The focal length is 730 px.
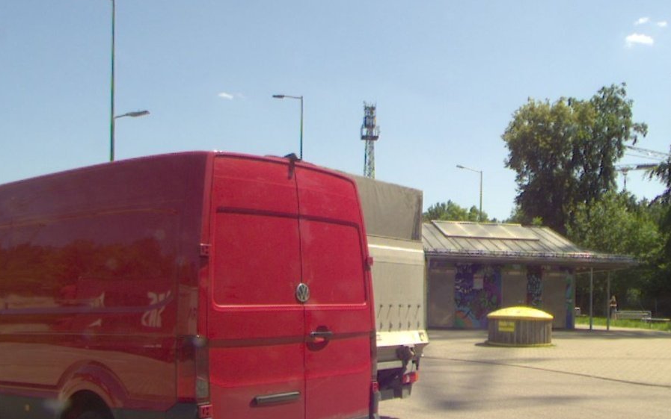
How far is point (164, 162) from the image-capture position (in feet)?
17.9

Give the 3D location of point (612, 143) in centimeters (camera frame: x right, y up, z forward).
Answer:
(2378, 558, 6175)

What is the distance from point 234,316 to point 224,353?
257 mm

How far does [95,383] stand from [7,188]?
2412mm

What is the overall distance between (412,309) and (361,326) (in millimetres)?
3280

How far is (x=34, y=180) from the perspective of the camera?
6.79m

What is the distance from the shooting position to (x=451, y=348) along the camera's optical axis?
795 inches

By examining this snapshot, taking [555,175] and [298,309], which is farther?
[555,175]

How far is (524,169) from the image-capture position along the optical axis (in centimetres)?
6746

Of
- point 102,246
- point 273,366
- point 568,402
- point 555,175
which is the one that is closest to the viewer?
point 273,366

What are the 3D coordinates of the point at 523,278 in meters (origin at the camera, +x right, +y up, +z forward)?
(7.67, -2.70, 29.25)

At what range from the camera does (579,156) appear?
203ft

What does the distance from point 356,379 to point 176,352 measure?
159cm

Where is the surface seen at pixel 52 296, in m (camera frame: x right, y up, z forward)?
(-2.24, -0.68, 6.17)

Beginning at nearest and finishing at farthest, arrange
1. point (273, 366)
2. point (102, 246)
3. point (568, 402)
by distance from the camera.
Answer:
point (273, 366), point (102, 246), point (568, 402)

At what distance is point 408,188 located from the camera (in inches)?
371

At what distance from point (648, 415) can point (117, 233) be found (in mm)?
7039

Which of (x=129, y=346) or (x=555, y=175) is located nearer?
(x=129, y=346)

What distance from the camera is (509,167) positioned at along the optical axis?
68426 mm

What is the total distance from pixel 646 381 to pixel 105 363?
10693 mm

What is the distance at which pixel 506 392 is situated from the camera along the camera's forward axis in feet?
38.7

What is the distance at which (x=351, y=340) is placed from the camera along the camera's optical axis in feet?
19.5

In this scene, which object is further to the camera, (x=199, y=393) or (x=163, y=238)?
(x=163, y=238)
